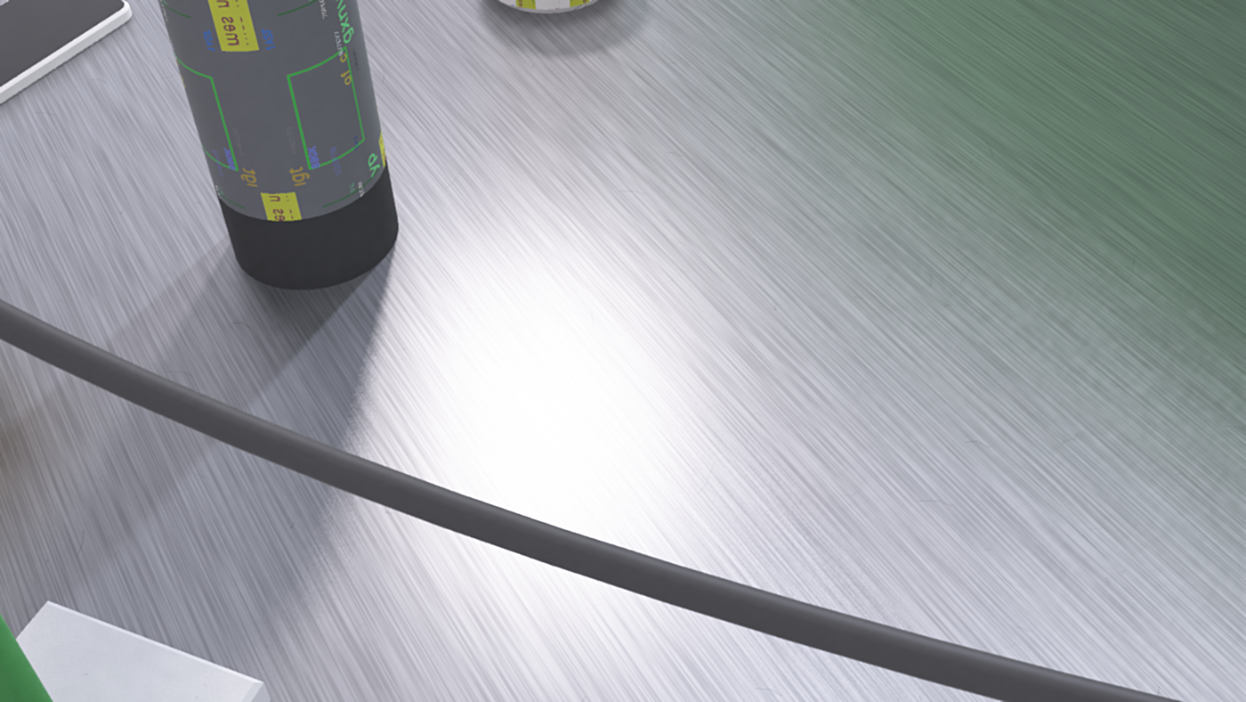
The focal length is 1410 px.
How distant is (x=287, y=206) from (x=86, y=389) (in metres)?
0.113

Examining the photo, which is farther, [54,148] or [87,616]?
[54,148]

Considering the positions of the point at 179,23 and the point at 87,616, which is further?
the point at 179,23

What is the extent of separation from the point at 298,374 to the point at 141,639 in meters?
0.143

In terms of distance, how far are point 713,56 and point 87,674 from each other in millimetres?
443

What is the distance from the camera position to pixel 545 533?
0.237 m

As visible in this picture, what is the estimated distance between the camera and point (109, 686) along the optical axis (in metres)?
0.469

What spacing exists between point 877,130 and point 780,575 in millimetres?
274

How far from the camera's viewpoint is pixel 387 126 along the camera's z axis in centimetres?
71.2

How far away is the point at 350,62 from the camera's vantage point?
0.570 m

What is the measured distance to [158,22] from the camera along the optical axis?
2.589 feet

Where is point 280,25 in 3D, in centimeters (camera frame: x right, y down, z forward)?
(-13.0, -12.3, 53.6)

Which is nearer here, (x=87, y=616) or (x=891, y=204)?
(x=87, y=616)

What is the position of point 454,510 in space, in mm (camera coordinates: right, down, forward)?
(-29, 27, 241)

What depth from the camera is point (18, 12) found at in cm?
78.6

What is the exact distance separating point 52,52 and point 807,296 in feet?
1.421

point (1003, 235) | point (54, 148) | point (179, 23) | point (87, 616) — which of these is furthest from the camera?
point (54, 148)

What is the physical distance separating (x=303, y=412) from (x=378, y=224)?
0.325 ft

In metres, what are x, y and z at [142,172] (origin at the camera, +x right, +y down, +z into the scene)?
(-0.235, -0.087, 0.692)

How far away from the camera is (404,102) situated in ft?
2.383

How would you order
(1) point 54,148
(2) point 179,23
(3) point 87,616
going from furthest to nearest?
(1) point 54,148 → (2) point 179,23 → (3) point 87,616

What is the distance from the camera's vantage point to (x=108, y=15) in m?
0.781

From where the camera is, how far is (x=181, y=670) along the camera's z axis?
47.2 centimetres
